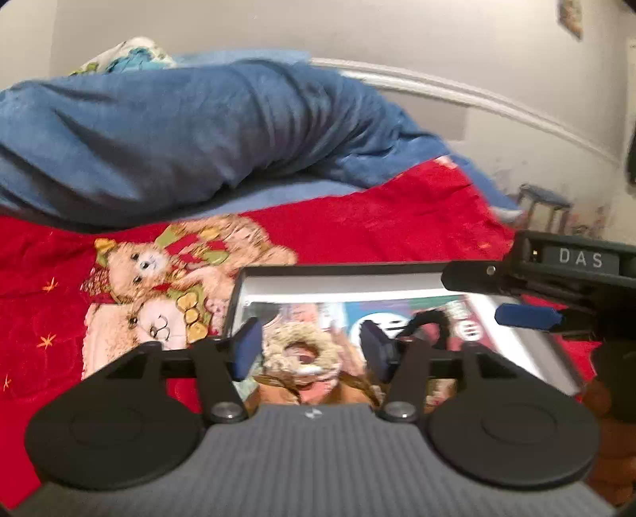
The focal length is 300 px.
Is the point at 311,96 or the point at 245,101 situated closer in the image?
the point at 245,101

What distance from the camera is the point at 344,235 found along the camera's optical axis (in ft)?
1.498

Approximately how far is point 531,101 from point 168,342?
176.2 centimetres

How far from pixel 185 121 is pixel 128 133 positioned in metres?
0.100

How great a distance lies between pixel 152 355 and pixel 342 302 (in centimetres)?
24.8

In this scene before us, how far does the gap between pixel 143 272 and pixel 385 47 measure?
3.654 feet

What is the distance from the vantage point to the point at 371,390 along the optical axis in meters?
0.195

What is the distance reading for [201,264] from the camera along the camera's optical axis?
0.373m

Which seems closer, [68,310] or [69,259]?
[68,310]

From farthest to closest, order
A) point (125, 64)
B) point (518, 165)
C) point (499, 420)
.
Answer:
1. point (518, 165)
2. point (125, 64)
3. point (499, 420)

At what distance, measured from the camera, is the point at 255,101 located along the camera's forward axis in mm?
481

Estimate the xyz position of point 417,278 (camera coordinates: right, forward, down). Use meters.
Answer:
(0.121, 0.333, 0.030)

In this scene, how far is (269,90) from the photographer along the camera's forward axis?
49.4 cm

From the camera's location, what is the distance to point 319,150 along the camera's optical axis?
0.659 meters

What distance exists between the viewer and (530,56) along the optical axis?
95.1 cm

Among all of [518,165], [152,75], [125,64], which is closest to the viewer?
[152,75]

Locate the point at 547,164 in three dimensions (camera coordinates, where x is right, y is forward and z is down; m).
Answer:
(1.367, 1.273, -0.520)

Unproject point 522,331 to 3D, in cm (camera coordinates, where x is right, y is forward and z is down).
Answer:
(23.7, 26.7, 9.0)

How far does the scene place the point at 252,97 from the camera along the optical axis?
1.562 feet

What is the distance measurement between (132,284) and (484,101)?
1.446m

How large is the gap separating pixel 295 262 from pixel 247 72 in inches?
14.73

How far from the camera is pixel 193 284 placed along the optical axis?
1.100 ft

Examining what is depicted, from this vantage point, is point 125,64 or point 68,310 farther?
point 125,64
